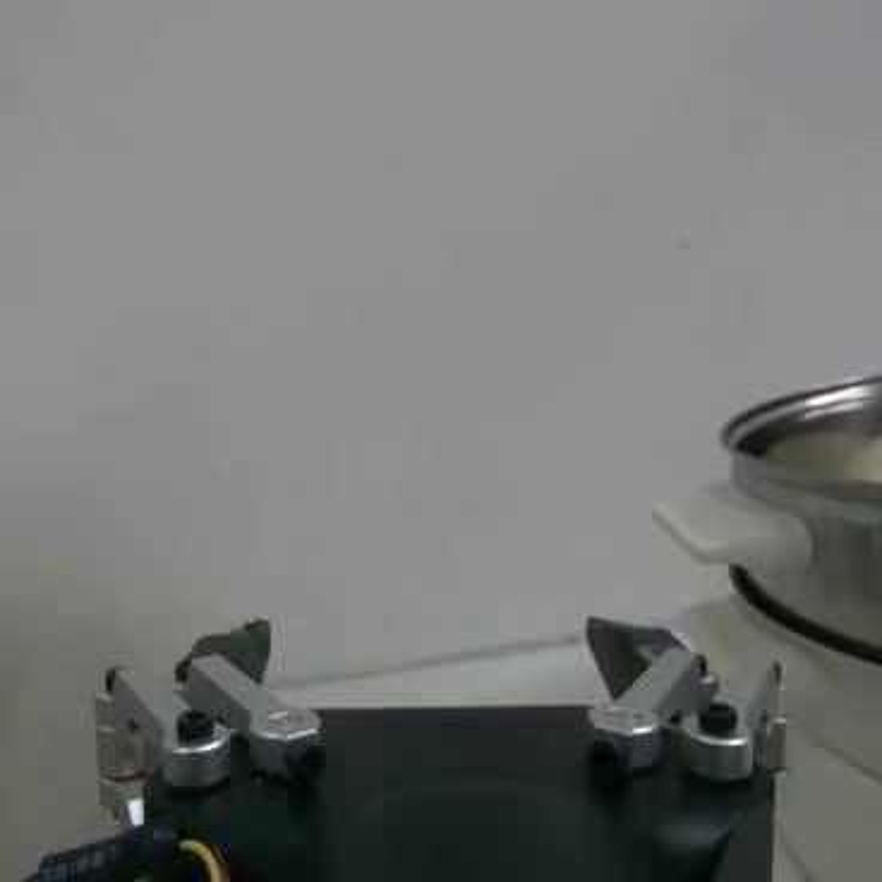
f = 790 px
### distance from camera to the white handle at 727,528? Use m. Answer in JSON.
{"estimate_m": 0.336}

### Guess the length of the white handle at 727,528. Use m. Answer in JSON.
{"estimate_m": 0.073}

